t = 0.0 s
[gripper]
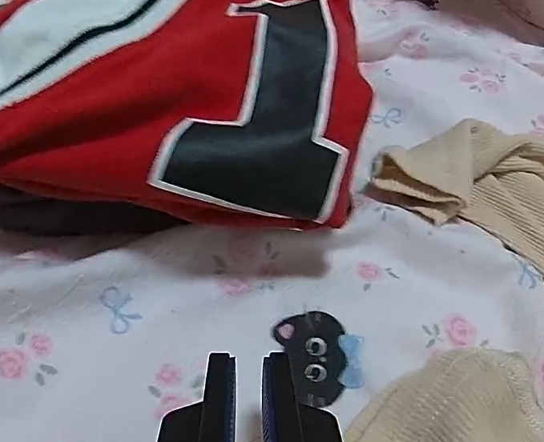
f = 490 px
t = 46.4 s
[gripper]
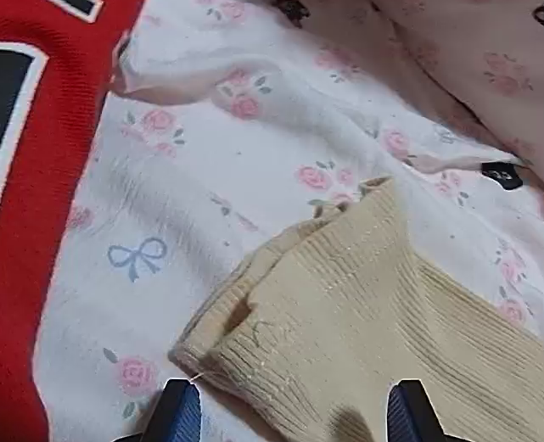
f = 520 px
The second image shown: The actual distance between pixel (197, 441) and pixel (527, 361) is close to 13.5 centimeters.
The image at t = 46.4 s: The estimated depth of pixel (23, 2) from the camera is 8.6 centimeters.
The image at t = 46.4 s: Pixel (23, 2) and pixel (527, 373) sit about 19.8 centimeters from each other.
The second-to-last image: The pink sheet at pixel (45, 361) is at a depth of 14.9 centimeters.
